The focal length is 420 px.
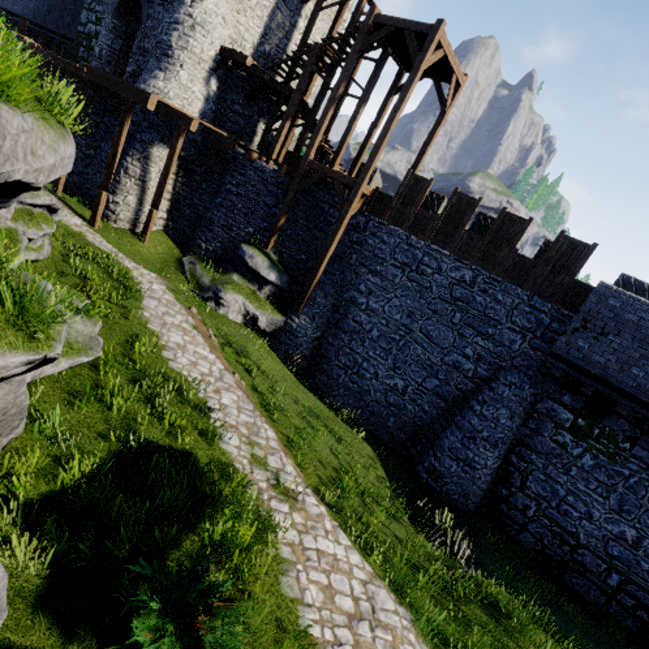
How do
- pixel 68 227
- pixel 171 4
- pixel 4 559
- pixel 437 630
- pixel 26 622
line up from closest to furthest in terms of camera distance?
pixel 26 622
pixel 4 559
pixel 437 630
pixel 68 227
pixel 171 4

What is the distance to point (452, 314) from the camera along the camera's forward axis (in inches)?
645

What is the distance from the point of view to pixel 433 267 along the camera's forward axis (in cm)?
1674

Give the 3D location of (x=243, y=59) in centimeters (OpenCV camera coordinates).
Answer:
(-372, -1190, 1862)

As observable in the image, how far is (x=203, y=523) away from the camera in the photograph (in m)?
6.21

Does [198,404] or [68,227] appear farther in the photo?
[68,227]

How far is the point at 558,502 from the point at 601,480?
5.01 feet

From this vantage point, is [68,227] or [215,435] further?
[68,227]

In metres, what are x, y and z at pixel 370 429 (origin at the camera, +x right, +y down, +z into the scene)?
(1.90, 4.50, 18.04)

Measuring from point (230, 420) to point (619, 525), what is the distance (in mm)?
13072

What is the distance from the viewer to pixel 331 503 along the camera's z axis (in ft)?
31.6

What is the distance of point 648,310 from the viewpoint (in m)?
13.2

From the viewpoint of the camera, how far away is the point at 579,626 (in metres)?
11.9

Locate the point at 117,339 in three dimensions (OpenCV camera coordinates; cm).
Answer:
(-501, 36, 966)

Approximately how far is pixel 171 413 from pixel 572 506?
1364 centimetres

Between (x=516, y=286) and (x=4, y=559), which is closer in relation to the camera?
(x=4, y=559)

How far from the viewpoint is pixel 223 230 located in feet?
65.2

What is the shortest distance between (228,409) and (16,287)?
530cm

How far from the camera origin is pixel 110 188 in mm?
18861

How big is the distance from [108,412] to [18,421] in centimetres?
206

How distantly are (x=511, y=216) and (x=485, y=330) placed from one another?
4.09 m

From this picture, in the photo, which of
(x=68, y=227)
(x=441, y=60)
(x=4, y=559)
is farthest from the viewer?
(x=441, y=60)

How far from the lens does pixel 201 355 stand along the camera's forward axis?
11.1 m
